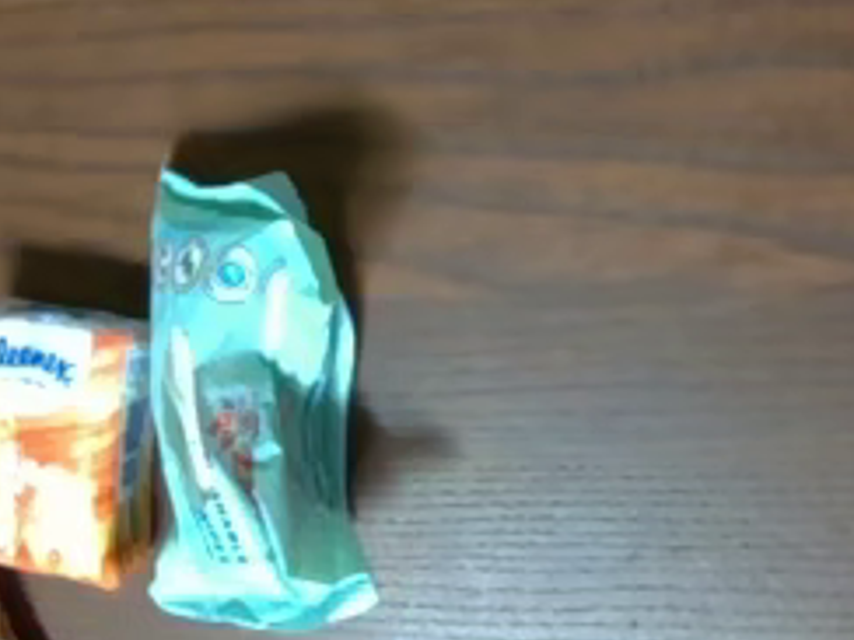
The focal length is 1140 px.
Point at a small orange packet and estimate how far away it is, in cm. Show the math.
Position in the image: (57, 522)
Edges: (53, 574), (57, 308)
Size in the image = √((57 − 53)² + (574 − 308)²) = 266 px
Actual size ≈ 7.4 cm
Depth = focal length × actual size / size in the image = 1140 × 7.4 / 266 = 31.7 cm
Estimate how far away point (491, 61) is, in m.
0.287
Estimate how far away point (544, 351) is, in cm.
30.0
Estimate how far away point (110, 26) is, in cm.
30.9
